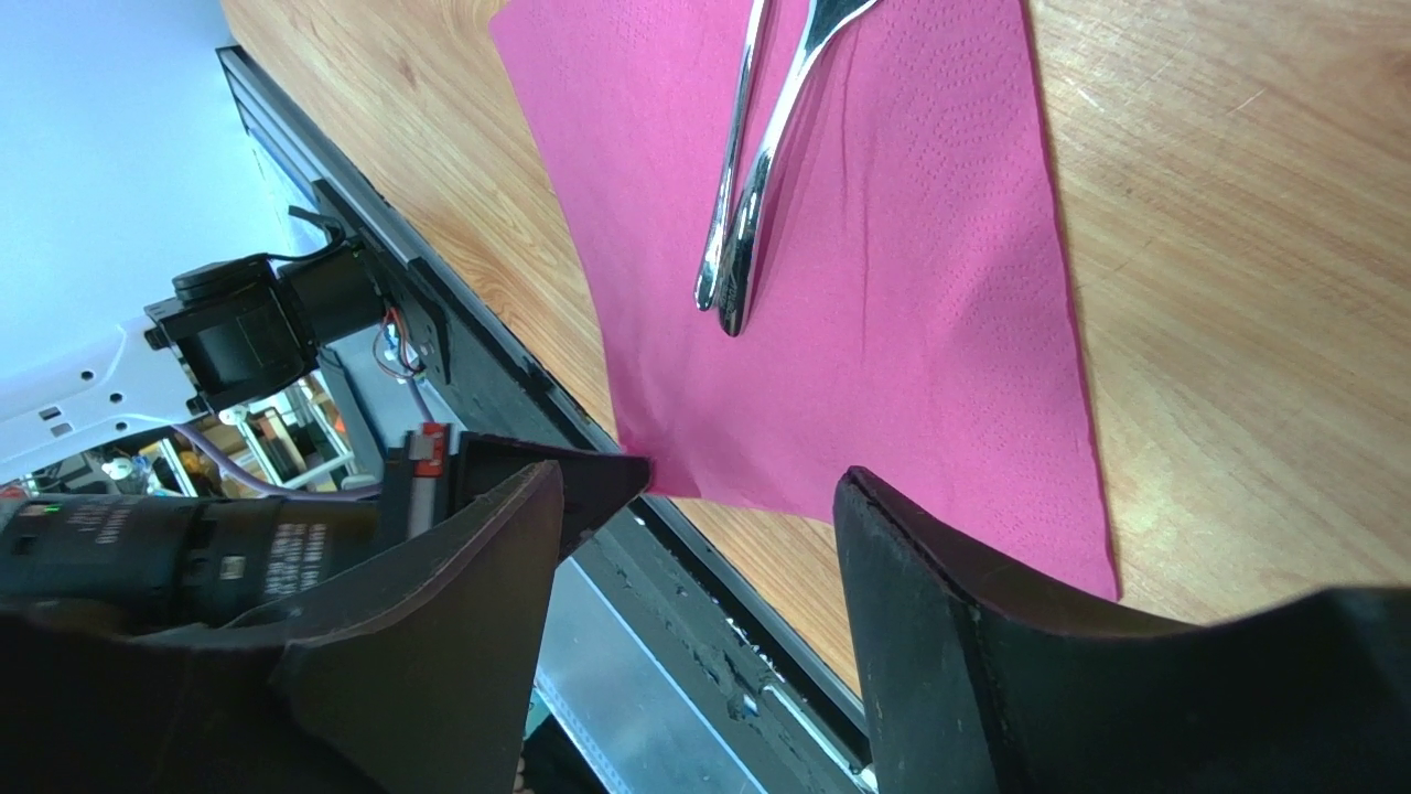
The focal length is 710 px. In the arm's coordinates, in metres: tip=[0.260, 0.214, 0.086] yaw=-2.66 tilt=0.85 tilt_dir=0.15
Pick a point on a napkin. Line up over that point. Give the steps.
Napkin: pixel (898, 371)
Going straight down, the gripper lands at: (899, 345)
Gap right in the picture ≈ 0.001 m
Gap up in the picture ≈ -0.009 m
Picture right, in the arm's axes = (cos(yaw), sin(yaw)) = (cos(-2.66), sin(-2.66)) = (-0.886, -0.463)
Picture up, in the arm's axes = (-sin(yaw), cos(yaw)) = (0.463, -0.886)
Move = gap right × picture right + gap up × picture up = 0.001 × (-0.886, -0.463) + (-0.009) × (0.463, -0.886) = (-0.005, 0.008) m
New position = tip + move = (0.260, 0.214) + (-0.005, 0.008) = (0.255, 0.222) m
Distance to move = √((-0.005)² + 0.008²) = 0.009 m
Lined up to begin with (within 0.02 m)? 0.009 < 0.02, so yes
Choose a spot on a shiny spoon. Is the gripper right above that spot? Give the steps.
Shiny spoon: pixel (708, 274)
Going straight down, the gripper lands at: (899, 345)
Gap right in the picture ≈ -0.073 m
Gap up in the picture ≈ -0.005 m, after correcting for the viewing angle (in raw pixels, the point is above the landing spot)
Picture right, in the arm's axes = (cos(yaw), sin(yaw)) = (cos(-2.66), sin(-2.66)) = (-0.886, -0.463)
Picture up, in the arm's axes = (-sin(yaw), cos(yaw)) = (0.463, -0.886)
Move = gap right × picture right + gap up × picture up = -0.073 × (-0.886, -0.463) + (-0.005) × (0.463, -0.886) = (0.062, 0.038) m
New position = tip + move = (0.260, 0.214) + (0.062, 0.038) = (0.322, 0.252) m
Distance to move = √(0.062² + 0.038²) = 0.073 m
Lined up (within 0.02 m)? 0.073 ≥ 0.02, so no
